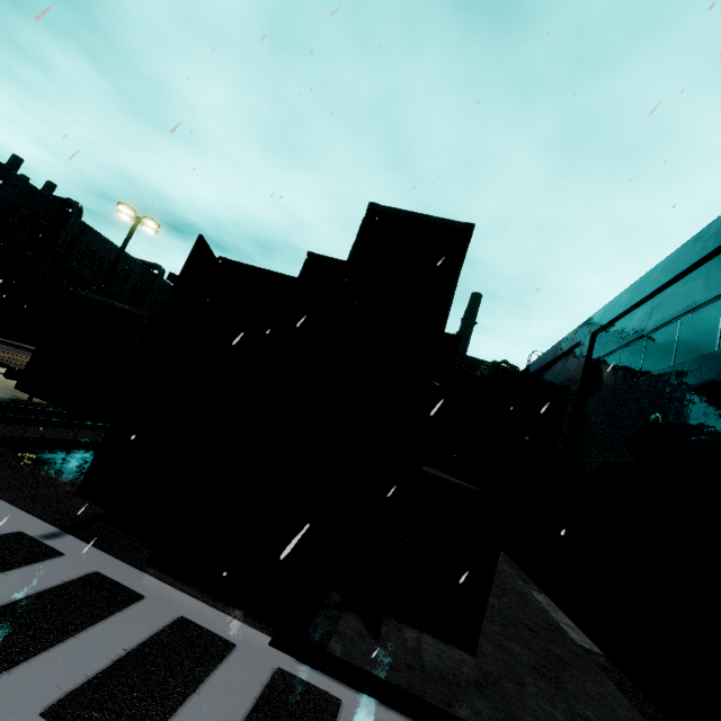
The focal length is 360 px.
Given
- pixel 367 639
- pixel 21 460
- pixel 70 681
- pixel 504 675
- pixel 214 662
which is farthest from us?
pixel 21 460

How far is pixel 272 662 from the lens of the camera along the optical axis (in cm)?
440

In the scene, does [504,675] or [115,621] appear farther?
[504,675]

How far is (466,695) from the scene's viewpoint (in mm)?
4707

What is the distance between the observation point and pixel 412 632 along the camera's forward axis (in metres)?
5.88

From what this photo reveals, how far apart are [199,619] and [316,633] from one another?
1.54m

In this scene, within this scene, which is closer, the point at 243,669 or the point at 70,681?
the point at 70,681

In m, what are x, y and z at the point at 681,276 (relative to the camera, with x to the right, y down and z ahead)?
(9.17, -2.40, 10.31)

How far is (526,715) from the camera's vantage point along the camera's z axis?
4.73 m

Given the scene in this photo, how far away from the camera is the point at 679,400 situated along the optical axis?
8.89m

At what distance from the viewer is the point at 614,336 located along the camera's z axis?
44.2 ft

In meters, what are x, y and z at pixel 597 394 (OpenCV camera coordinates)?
(8.79, 1.27, 13.36)

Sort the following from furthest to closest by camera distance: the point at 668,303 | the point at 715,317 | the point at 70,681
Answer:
1. the point at 668,303
2. the point at 715,317
3. the point at 70,681

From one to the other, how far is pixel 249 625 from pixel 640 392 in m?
11.7

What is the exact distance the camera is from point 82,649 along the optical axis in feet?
11.9

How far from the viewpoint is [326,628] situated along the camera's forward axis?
16.6 feet

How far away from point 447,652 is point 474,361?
22451 millimetres

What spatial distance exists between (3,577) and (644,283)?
1648cm

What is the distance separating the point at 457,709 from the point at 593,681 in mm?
3982

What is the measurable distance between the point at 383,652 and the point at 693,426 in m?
8.31

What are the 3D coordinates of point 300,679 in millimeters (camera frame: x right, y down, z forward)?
(-717, 3800, 4289)

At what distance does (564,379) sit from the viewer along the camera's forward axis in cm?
1723

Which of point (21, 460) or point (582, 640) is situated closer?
point (21, 460)
